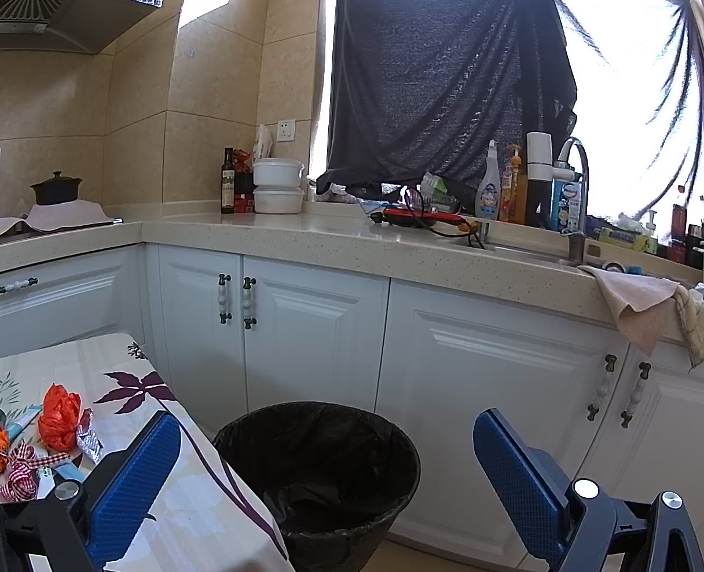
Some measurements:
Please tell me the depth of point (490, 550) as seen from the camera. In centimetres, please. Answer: 61.4
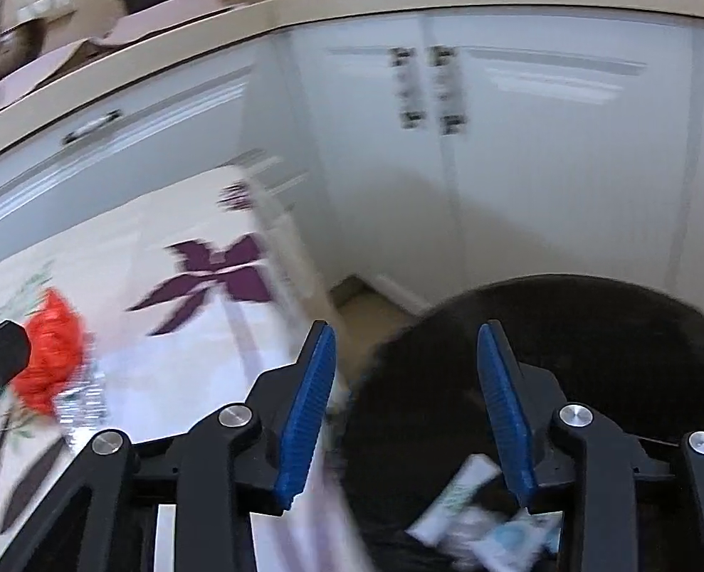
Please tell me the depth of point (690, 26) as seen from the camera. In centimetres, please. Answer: 22.8
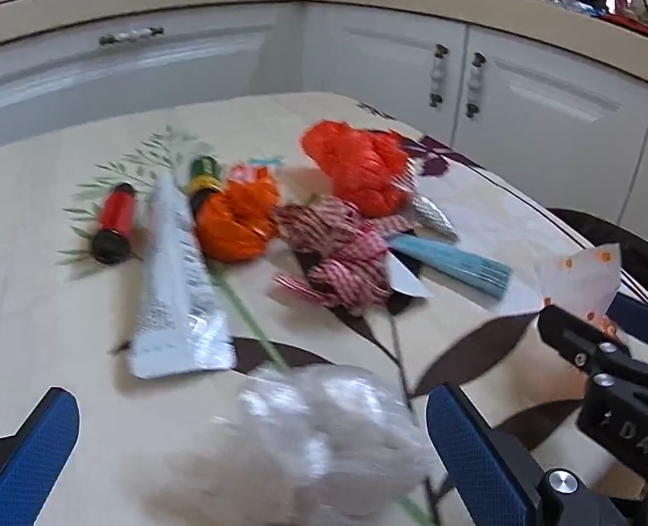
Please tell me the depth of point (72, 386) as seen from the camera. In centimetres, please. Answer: 15.4
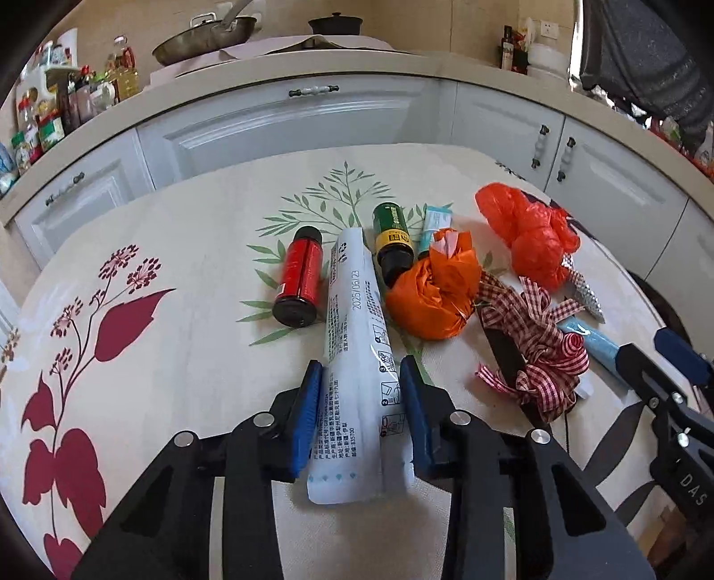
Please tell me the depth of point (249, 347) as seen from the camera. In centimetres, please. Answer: 13.5
